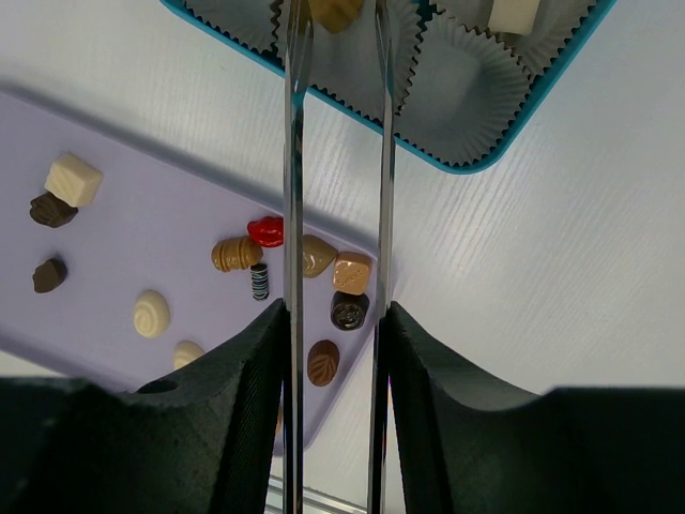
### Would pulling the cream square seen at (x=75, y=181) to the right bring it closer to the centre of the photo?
Yes.

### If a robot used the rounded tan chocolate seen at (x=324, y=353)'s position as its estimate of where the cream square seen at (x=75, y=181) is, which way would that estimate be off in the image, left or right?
Right.

